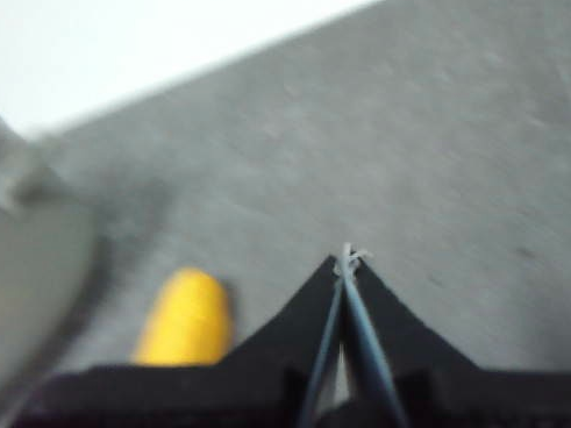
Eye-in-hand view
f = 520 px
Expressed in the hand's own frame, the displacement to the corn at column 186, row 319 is 9.7 cm left, 12.5 cm down and 15.3 cm forward.
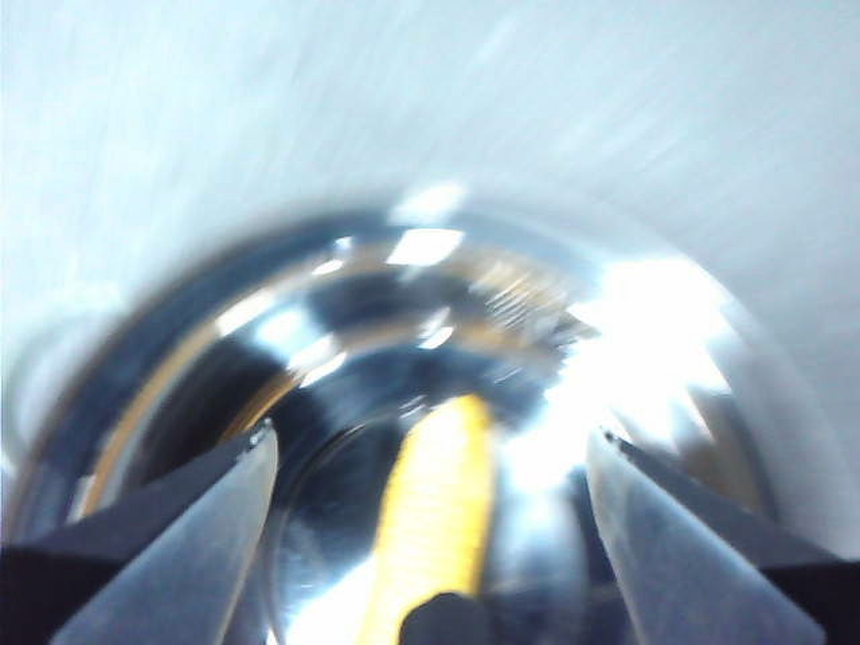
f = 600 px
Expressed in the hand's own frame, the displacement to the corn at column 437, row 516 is 0.2 cm left, 9.5 cm down and 10.1 cm forward.
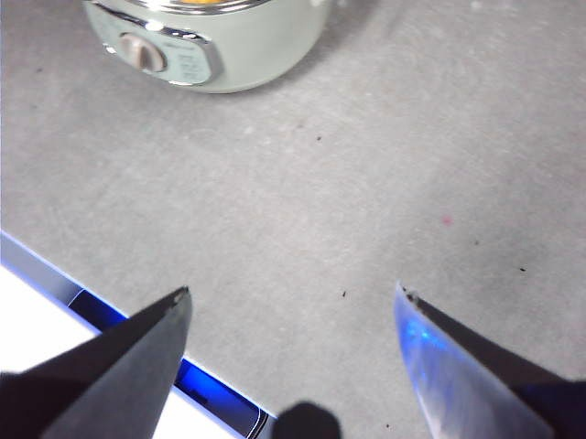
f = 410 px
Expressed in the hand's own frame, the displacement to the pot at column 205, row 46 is 7.8 cm left, 8.1 cm up and 26.3 cm forward.
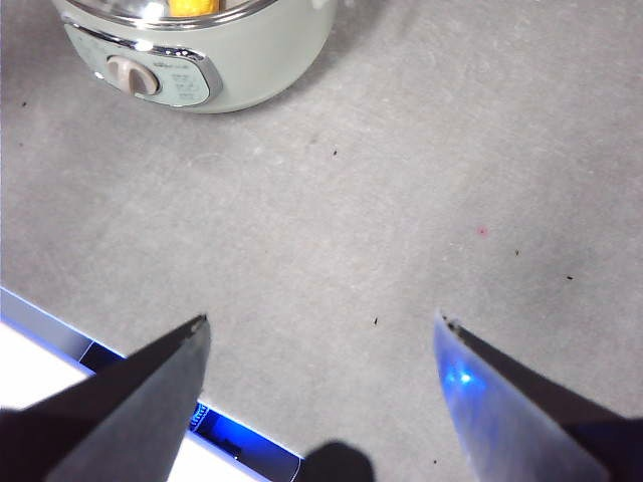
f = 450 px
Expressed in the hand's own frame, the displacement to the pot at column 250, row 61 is 6.3 cm left, 7.3 cm up and 28.4 cm forward.
